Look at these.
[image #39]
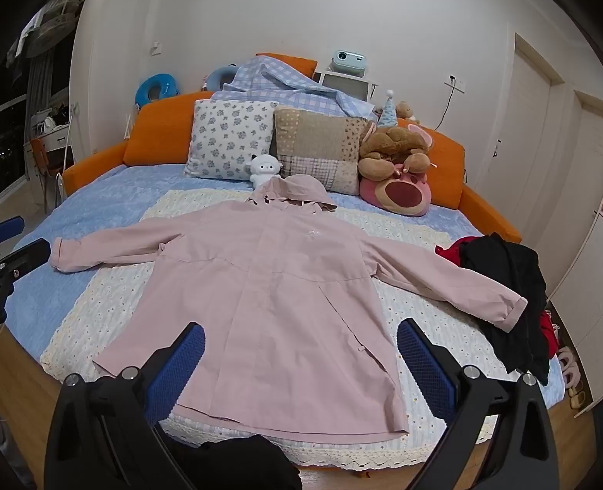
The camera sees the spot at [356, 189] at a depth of 1.065 meters.
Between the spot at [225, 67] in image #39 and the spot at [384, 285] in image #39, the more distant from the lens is the spot at [225, 67] in image #39.
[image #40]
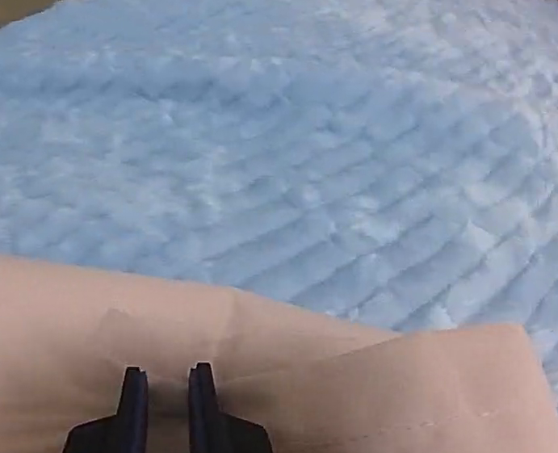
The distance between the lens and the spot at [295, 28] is 0.384 meters.
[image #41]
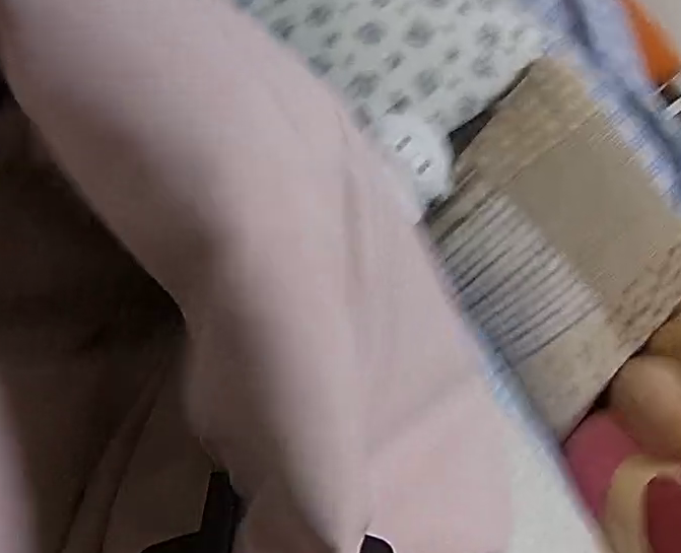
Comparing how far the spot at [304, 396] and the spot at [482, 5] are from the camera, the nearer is the spot at [304, 396].
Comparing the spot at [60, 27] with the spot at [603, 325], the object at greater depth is the spot at [603, 325].
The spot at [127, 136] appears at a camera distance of 0.092 meters.
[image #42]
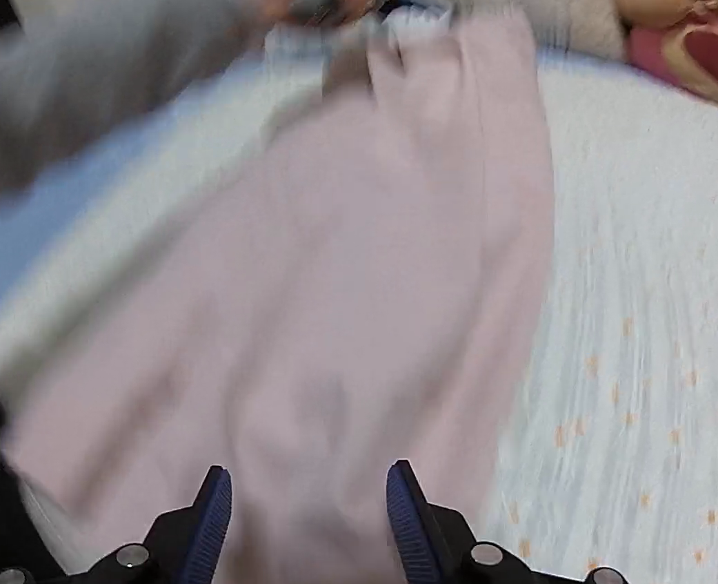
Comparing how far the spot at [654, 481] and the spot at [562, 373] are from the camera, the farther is the spot at [562, 373].
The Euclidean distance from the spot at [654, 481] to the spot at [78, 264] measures 0.611 meters.
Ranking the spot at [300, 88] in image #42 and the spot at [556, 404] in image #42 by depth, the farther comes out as the spot at [300, 88] in image #42.
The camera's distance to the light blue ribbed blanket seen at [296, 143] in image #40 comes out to 0.261 meters.
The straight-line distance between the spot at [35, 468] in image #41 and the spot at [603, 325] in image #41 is 0.769 meters.
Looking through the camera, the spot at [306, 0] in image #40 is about 0.440 meters away.
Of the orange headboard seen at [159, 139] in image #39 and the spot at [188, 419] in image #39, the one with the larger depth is the orange headboard seen at [159, 139] in image #39.
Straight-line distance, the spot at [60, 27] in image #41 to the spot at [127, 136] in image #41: 0.025 meters.
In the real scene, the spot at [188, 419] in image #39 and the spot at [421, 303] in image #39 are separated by 0.556 meters, point to point.
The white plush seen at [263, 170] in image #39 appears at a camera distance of 0.939 meters.
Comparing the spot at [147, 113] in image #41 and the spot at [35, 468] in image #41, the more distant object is the spot at [35, 468] in image #41.
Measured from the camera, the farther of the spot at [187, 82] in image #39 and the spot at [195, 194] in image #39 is the spot at [187, 82] in image #39.
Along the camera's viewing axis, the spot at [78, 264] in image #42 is 0.470 meters out.
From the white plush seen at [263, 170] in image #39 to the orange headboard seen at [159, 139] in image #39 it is 0.673 meters.
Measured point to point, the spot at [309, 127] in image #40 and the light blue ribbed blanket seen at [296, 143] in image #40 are 0.017 meters apart.
